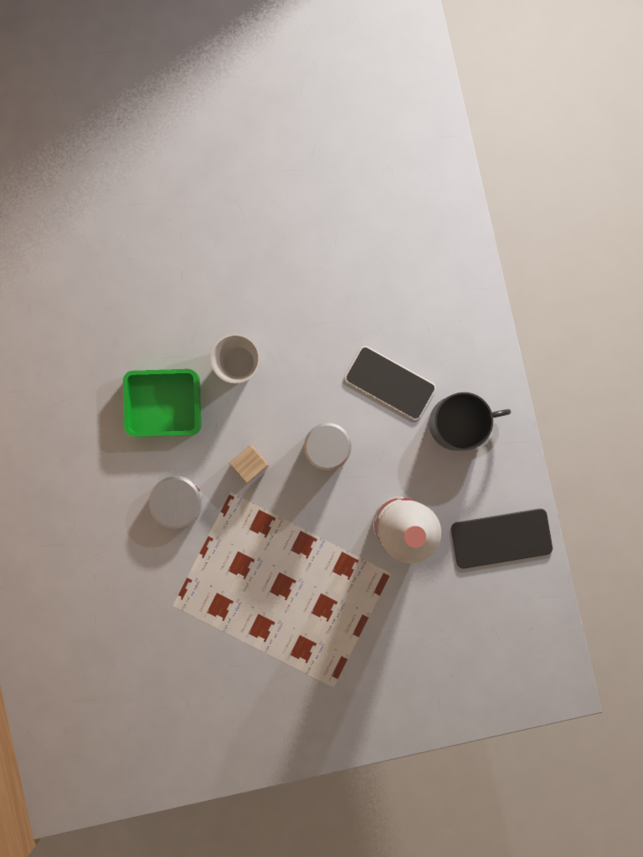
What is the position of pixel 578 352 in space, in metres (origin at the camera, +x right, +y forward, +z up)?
(0.569, 2.517, 0.168)

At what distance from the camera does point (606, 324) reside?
2518 mm

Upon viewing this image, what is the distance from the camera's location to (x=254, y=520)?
73.66 inches

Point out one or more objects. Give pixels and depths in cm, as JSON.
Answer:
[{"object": "bottle", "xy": [407, 529], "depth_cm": 156.2}]

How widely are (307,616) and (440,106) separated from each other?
874mm

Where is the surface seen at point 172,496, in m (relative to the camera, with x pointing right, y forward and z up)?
(-0.241, 1.837, -0.111)

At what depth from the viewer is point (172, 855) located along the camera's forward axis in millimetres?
2490

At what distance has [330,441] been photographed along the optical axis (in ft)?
5.788

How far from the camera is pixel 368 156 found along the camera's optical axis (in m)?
1.885

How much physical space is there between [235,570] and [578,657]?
58.3 centimetres

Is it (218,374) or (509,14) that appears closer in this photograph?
(218,374)

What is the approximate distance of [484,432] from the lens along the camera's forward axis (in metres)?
1.832

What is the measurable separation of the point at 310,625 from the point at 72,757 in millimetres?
446

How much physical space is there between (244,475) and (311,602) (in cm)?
24.0

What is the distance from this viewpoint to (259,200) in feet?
6.180

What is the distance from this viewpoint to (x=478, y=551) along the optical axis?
6.109ft

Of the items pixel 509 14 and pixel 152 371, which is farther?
pixel 509 14
